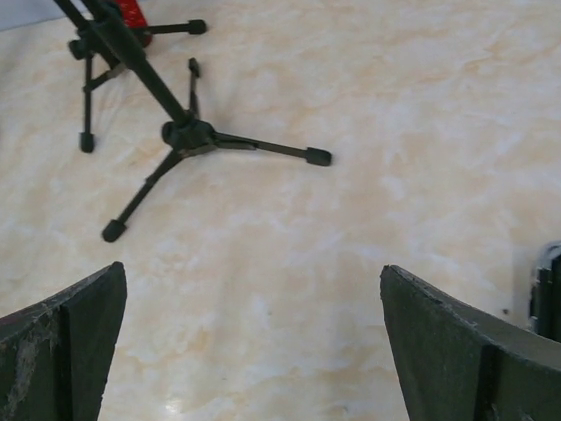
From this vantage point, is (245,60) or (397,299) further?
(245,60)

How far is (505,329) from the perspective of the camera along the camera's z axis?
0.304ft

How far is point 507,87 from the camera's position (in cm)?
34.3

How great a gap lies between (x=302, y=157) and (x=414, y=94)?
10.8cm

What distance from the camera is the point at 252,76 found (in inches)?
17.31

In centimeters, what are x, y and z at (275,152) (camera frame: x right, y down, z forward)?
(-0.5, -5.1, 38.4)

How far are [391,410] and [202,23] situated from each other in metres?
0.433

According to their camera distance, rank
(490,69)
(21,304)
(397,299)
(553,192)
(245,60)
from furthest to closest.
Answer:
1. (245,60)
2. (21,304)
3. (490,69)
4. (553,192)
5. (397,299)

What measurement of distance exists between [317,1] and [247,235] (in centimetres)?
27.6

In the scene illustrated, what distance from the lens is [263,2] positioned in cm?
49.2

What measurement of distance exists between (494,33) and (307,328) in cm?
29.2

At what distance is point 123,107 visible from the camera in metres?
0.483

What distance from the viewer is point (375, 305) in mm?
295

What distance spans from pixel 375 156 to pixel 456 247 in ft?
0.319

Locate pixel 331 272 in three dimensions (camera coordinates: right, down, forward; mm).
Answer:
(37, 45, 316)

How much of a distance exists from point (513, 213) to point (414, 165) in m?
0.077

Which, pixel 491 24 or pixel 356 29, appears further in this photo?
pixel 356 29

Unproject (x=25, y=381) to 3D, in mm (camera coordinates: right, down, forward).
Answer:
(-51, 34, 83)

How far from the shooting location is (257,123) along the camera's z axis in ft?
1.336

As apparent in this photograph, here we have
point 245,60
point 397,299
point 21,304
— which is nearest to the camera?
point 397,299

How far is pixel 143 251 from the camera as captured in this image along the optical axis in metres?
0.378

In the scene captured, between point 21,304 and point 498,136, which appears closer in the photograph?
point 498,136

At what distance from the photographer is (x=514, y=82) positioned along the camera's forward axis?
344 millimetres
